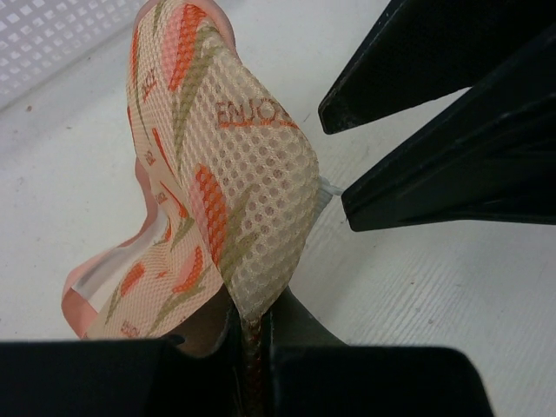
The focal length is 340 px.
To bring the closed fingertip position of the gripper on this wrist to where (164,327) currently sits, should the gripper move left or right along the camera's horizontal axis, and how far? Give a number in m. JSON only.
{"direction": "left", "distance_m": 0.052}

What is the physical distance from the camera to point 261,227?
0.285ft

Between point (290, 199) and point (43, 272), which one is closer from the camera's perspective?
point (290, 199)

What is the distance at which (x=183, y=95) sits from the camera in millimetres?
98

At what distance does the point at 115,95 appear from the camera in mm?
302

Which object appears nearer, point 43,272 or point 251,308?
point 251,308

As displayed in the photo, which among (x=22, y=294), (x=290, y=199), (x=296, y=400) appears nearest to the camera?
(x=296, y=400)

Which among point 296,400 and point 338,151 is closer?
point 296,400

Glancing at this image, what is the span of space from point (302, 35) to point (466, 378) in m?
0.326

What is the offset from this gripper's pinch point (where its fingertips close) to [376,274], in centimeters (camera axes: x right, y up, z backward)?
(7.6, -2.2, -9.8)

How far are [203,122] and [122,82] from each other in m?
0.264

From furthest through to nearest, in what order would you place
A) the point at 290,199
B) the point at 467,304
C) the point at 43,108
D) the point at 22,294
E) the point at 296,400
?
the point at 43,108
the point at 22,294
the point at 467,304
the point at 290,199
the point at 296,400

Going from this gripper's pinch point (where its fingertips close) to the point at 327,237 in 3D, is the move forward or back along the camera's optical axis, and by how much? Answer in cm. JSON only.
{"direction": "forward", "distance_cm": 10.7}

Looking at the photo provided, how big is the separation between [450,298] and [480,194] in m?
0.185

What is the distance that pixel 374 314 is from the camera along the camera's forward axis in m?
0.239

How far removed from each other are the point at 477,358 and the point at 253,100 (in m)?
0.236

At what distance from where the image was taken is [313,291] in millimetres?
246

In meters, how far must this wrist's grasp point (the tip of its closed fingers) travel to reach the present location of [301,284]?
0.106

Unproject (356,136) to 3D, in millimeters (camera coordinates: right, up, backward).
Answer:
(60, 61, -276)

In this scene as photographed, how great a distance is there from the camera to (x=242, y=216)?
8.9 centimetres

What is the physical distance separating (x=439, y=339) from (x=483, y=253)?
71 mm

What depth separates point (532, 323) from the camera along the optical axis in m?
0.230

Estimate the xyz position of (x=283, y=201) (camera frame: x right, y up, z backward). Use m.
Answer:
(0.000, 0.003, -0.086)

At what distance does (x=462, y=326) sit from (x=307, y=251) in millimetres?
119

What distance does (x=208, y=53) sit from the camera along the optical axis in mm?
89

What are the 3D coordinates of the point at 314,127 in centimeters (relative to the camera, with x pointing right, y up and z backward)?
(2.5, 7.0, -28.1)

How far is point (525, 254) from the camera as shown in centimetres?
24.3
